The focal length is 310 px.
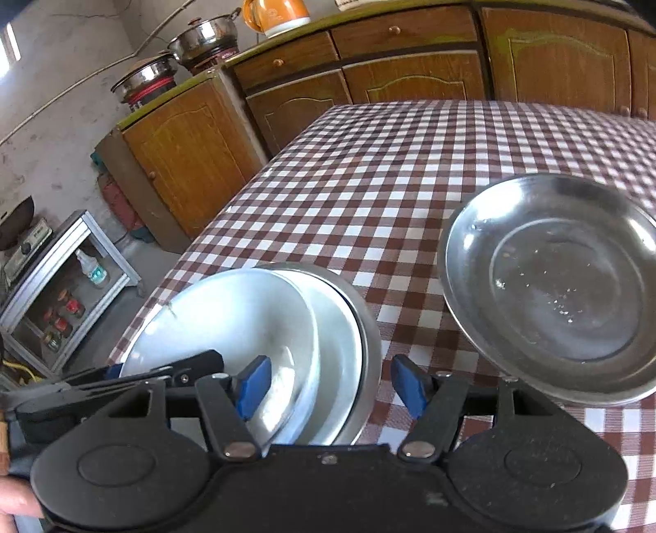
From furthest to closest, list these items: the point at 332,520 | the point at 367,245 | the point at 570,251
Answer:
the point at 367,245
the point at 570,251
the point at 332,520

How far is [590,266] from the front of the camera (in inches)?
6.74

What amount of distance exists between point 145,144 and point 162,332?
1.011 m

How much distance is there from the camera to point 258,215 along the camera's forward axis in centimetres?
36.5

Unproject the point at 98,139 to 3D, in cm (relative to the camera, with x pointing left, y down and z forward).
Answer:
(142.8, -90.8, 131.1)

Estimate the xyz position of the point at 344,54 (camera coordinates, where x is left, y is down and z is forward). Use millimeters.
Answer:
(-39, -613, 634)

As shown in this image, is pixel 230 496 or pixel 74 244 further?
pixel 74 244

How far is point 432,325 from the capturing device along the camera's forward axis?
0.200 meters

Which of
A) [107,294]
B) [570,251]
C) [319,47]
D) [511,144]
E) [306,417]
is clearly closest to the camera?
[306,417]

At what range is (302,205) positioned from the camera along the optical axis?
354mm

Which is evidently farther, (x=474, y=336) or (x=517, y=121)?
(x=517, y=121)

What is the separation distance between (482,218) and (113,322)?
1.497 metres

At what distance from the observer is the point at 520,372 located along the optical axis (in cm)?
13.2

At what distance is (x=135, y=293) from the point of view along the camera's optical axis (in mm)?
1250

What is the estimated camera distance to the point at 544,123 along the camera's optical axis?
0.335 m

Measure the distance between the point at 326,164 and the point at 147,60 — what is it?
45.19 inches

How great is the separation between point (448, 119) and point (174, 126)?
877mm

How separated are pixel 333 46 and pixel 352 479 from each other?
34.78 inches

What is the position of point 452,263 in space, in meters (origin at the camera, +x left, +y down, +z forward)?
(-0.086, -0.016, 0.201)

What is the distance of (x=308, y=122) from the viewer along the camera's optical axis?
2.792ft

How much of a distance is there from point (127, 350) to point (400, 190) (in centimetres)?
34.3

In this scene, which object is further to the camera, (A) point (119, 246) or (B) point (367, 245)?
(A) point (119, 246)

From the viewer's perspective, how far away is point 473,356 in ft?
0.571
